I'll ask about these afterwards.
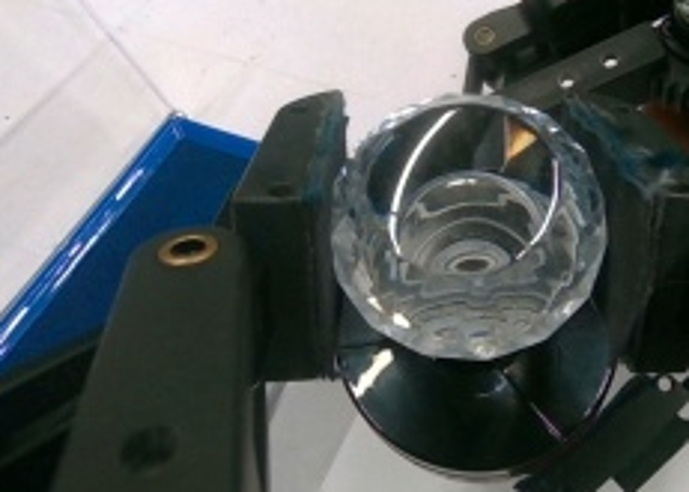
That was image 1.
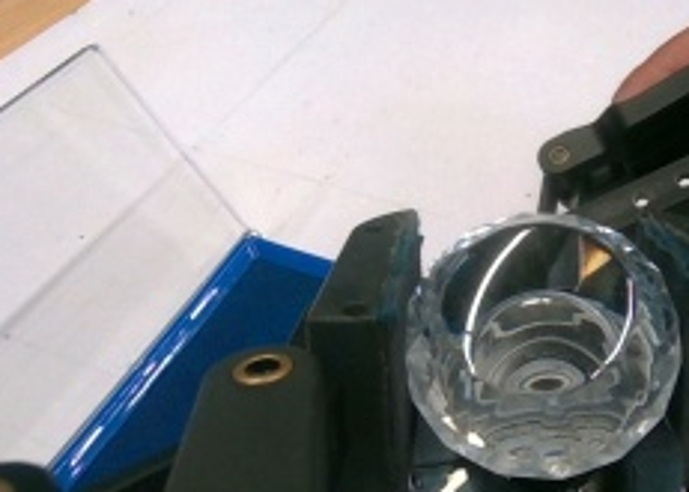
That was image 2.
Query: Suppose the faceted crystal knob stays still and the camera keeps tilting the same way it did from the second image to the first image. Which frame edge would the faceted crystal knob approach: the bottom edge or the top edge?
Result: The top edge.
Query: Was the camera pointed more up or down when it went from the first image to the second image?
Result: Up.
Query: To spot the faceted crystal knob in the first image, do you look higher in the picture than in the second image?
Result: Yes.
